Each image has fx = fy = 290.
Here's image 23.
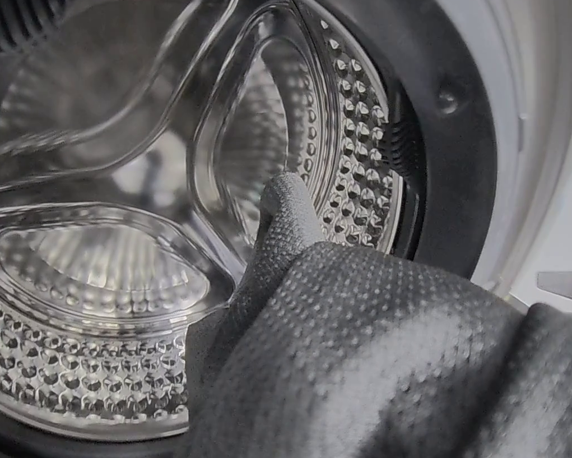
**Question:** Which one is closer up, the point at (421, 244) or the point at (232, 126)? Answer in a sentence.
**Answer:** In this photo, of the point at (421, 244) and the point at (232, 126), the one closer to the camera is the point at (421, 244).

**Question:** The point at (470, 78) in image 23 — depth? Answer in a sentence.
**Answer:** Judging by eye, the point at (470, 78) in image 23 is 3.0 inches from the camera.

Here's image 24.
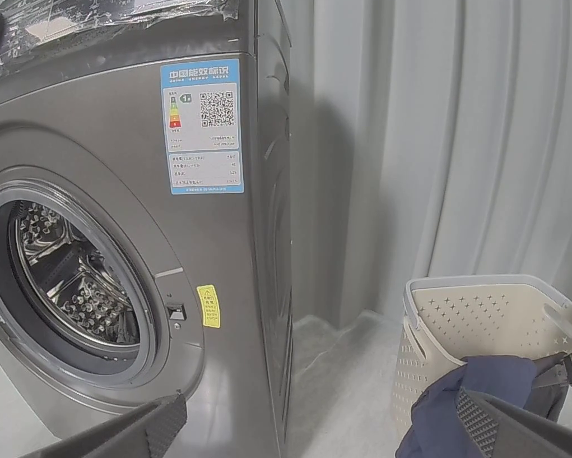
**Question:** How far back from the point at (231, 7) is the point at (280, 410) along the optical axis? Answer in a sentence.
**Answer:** Subtracting the depth of the point at (231, 7) from that of the point at (280, 410) gives 9.2 inches.

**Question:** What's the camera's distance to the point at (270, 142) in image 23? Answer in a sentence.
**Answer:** The camera sees the point at (270, 142) in image 23 at a depth of 15.5 inches.

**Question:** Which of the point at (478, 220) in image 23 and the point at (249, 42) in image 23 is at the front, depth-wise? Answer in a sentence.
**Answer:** In the depth comparison of the point at (478, 220) in image 23 and the point at (249, 42) in image 23, the closer one is the point at (478, 220) in image 23.

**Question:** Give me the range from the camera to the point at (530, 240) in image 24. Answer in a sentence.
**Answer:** The distance between the lens and the point at (530, 240) in image 24 is 32.4 inches.

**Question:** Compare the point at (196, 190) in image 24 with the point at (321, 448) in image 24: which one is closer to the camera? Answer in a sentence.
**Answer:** For the point at (196, 190) in image 24 versus the point at (321, 448) in image 24, closer to the camera is the point at (196, 190) in image 24.

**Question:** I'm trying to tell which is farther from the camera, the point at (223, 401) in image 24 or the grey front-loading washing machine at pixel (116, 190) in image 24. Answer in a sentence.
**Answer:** Between the grey front-loading washing machine at pixel (116, 190) in image 24 and the point at (223, 401) in image 24, the one that lies farther from the camera is the point at (223, 401) in image 24.

